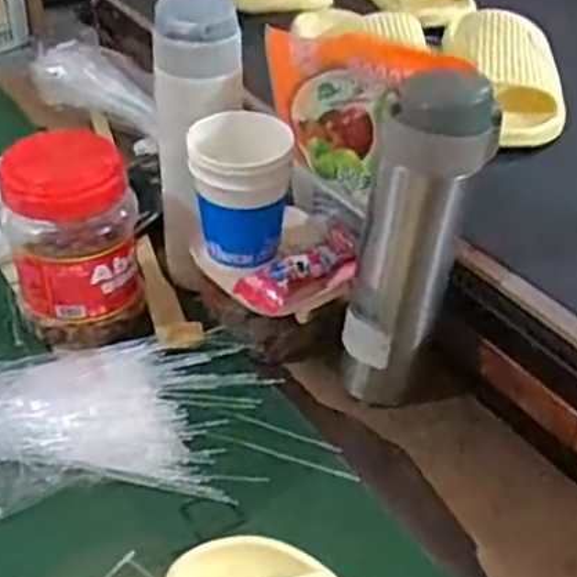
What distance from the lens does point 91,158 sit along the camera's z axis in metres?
0.58

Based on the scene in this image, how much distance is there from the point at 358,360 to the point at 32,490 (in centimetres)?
24.0

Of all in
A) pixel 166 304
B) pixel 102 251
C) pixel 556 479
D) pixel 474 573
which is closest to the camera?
pixel 474 573

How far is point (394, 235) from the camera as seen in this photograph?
531 mm

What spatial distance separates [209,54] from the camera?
0.59 metres

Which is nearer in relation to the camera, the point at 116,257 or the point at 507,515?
the point at 507,515

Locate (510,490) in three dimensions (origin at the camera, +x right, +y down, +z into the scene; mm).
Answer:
(147, 134, 538)

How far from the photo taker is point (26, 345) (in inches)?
25.49

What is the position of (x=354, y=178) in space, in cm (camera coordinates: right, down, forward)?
(4.8, -8.0, 61.0)

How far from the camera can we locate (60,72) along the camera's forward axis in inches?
38.99

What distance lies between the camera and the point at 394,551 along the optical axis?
1.588ft

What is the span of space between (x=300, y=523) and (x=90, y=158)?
0.29 metres

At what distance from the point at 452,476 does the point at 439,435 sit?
0.119ft

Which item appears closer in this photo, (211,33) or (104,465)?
(104,465)

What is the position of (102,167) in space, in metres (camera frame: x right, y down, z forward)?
(-0.129, -0.084, 0.585)

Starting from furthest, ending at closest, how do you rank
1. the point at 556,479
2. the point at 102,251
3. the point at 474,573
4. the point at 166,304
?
the point at 166,304 > the point at 102,251 > the point at 556,479 > the point at 474,573

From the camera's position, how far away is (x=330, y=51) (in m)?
0.58

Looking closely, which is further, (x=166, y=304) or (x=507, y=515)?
(x=166, y=304)

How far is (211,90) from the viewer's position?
0.60m

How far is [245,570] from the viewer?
44.2cm

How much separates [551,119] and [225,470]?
406mm

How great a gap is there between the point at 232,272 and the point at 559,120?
1.023ft

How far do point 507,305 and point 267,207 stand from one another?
17.6cm
